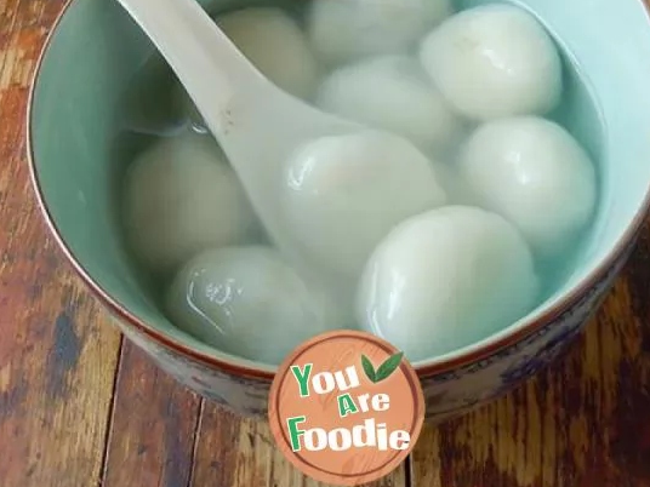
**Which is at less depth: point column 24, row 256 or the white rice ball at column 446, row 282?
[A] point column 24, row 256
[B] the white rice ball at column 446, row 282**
B

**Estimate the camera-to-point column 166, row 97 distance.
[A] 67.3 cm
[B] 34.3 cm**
B

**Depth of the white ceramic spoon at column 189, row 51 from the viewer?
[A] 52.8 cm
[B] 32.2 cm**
B

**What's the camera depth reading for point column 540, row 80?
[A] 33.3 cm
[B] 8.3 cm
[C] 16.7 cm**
A

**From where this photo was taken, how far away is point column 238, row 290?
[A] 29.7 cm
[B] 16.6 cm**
A

